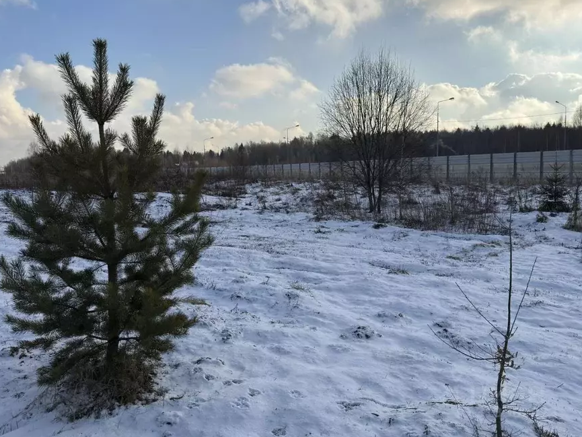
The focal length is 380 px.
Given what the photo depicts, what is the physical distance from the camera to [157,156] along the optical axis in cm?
321

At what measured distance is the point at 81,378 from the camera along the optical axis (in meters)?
3.10

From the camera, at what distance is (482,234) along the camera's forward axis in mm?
11049

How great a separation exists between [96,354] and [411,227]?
430 inches

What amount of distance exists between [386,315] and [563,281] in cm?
372

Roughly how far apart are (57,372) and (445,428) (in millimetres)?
2856

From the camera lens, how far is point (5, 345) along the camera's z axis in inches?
159

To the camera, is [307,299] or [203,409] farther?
[307,299]

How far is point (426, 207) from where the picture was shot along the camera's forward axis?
46.5ft

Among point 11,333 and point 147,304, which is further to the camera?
point 11,333

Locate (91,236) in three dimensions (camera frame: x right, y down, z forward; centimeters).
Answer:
(-156, 14, 296)

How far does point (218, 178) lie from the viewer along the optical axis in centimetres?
3122

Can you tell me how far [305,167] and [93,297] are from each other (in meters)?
43.0

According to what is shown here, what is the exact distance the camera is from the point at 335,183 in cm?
2088

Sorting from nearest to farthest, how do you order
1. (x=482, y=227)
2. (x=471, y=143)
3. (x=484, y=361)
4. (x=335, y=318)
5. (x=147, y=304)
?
(x=147, y=304)
(x=484, y=361)
(x=335, y=318)
(x=482, y=227)
(x=471, y=143)

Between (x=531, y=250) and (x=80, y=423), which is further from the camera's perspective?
(x=531, y=250)

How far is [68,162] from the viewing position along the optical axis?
9.35 feet

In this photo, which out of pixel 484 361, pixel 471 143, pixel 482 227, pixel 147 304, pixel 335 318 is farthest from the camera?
pixel 471 143

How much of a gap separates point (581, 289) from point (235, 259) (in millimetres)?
6194

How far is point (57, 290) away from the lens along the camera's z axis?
290 cm

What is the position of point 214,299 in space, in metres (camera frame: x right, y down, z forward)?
(-1.16, 1.23, 5.86)

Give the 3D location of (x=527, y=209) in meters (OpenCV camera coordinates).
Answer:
(8.32, -0.32, 13.87)

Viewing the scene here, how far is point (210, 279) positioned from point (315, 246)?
3658mm
